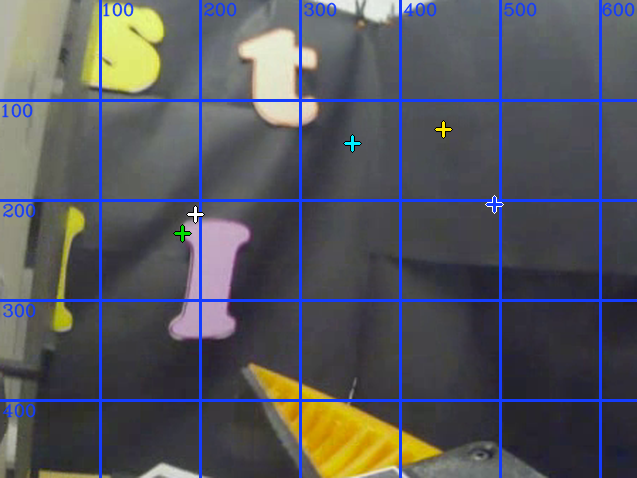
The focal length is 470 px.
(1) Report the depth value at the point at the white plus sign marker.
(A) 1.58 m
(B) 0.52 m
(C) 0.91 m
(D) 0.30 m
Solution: (C) 0.91 m
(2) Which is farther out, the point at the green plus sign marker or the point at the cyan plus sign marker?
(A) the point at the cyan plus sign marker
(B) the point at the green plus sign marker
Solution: (A) the point at the cyan plus sign marker
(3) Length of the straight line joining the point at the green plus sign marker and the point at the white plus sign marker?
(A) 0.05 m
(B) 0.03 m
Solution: (A) 0.05 m
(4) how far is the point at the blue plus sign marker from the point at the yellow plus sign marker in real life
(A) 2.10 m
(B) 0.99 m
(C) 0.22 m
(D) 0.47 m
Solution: (C) 0.22 m
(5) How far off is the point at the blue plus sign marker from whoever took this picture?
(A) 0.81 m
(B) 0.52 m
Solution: (A) 0.81 m
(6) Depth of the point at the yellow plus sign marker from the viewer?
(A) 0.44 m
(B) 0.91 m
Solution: (B) 0.91 m
